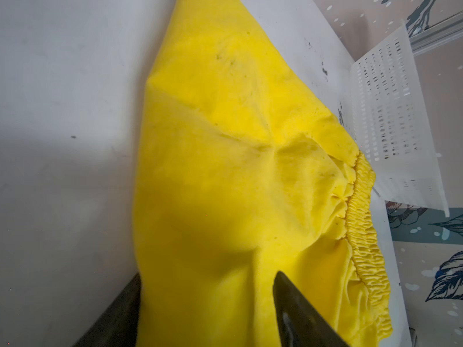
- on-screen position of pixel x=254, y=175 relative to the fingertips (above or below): above
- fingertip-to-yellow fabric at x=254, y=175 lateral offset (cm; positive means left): -2.9
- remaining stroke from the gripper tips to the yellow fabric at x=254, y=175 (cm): 4.0
